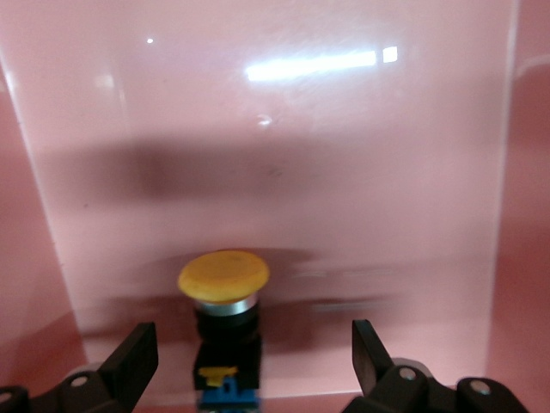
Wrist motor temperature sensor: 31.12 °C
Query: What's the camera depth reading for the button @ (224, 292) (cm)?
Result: 14 cm.
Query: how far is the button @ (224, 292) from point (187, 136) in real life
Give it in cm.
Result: 7 cm.
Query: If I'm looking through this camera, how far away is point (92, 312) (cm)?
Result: 18 cm.
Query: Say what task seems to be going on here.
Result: The robot seems to be picking up a push button from a bin or placing it there.
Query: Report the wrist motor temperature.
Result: The wrist motor temperature is 31.12 °C.
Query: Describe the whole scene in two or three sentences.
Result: The camera looks into a glossy pink or reddish container with smooth walls and bright light reflected off its surface. A yellow mushroom-shaped push button with a silver collar and a black body sits near the bottom of the view, with small yellow and blue parts below it. Two black gripper fingers reach in from the lower left and lower right.
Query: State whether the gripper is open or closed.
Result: The gripper is open, with its two fingers spread apart.
